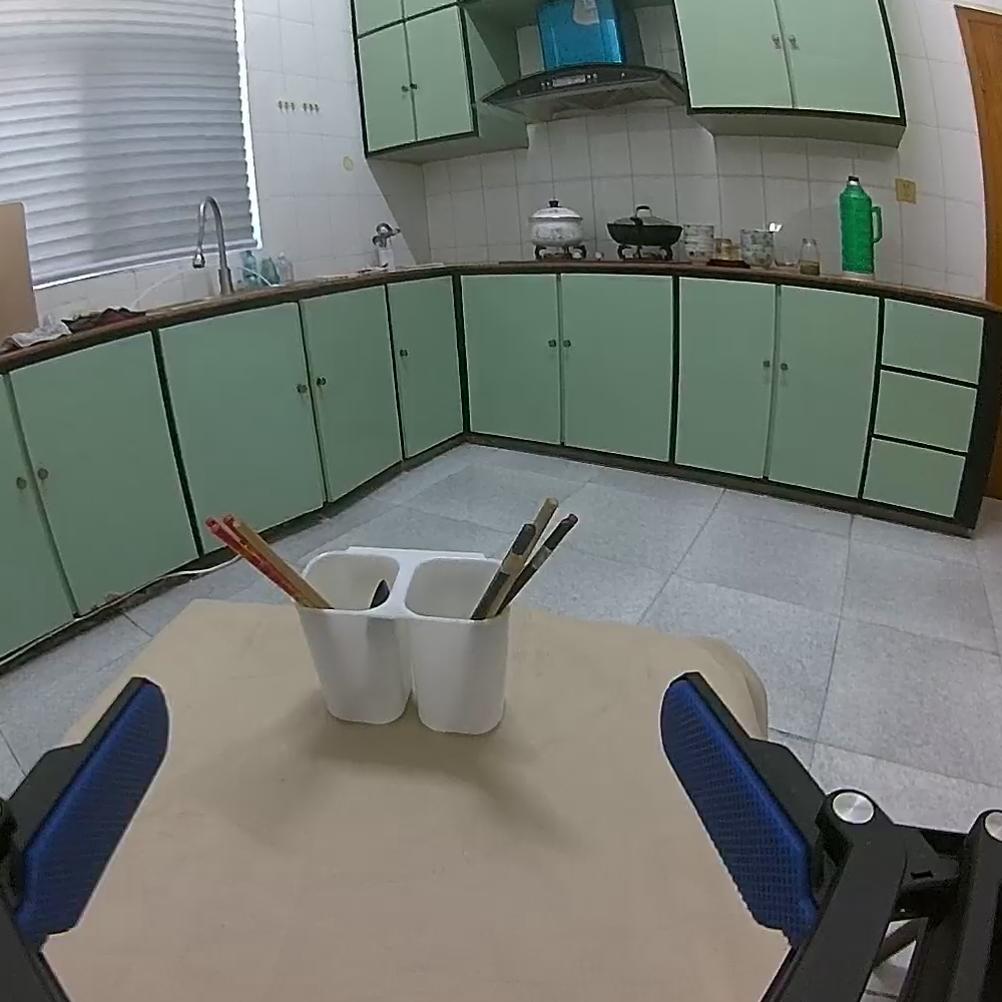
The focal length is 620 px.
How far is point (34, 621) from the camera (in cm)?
138.9
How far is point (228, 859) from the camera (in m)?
0.345
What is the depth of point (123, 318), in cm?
153.1
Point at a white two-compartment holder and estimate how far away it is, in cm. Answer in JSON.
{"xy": [422, 646], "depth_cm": 40.7}
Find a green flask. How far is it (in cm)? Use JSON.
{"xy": [862, 221], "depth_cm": 142.7}
